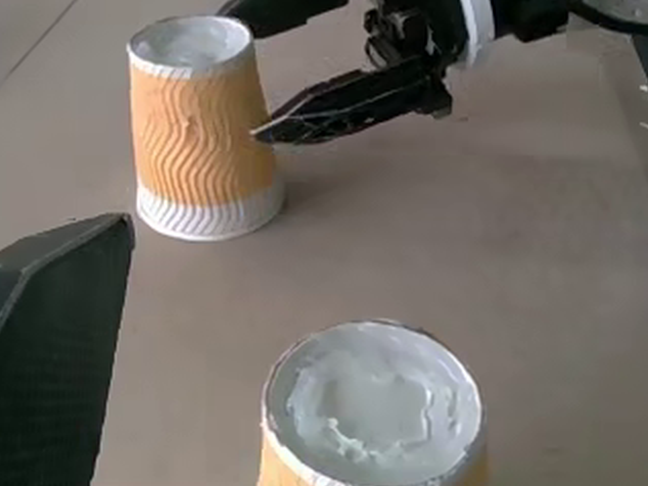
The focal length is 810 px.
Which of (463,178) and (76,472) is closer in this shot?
(76,472)

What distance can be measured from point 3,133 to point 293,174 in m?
0.16

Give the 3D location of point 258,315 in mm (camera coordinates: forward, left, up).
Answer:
(331, 26, -29)

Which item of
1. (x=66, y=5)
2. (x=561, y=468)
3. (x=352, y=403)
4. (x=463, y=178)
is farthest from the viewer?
(x=66, y=5)

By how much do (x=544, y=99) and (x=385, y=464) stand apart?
31.8 centimetres

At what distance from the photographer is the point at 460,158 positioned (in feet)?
1.34

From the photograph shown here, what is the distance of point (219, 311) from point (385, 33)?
137 mm

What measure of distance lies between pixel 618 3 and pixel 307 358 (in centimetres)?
22.2

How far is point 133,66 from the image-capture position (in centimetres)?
32.6

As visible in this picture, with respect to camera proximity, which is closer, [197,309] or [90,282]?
[90,282]

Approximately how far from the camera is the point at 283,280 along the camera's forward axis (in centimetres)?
34.6

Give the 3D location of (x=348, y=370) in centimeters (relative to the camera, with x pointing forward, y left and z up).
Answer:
(19.9, -0.6, -3.1)

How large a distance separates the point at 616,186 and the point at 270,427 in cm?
26.2

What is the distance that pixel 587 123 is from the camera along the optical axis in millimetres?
428

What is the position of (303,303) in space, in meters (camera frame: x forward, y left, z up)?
(0.335, 0.008, -0.024)

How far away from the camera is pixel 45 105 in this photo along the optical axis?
0.46m

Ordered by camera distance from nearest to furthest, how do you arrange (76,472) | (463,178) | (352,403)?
(76,472)
(352,403)
(463,178)

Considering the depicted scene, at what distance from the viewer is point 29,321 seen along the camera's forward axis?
0.07 m

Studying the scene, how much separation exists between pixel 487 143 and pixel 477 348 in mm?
141

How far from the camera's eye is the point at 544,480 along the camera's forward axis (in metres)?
0.27

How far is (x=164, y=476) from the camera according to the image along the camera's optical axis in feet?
0.90

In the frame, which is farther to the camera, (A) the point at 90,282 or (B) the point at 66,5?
(B) the point at 66,5

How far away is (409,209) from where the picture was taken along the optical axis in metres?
0.38
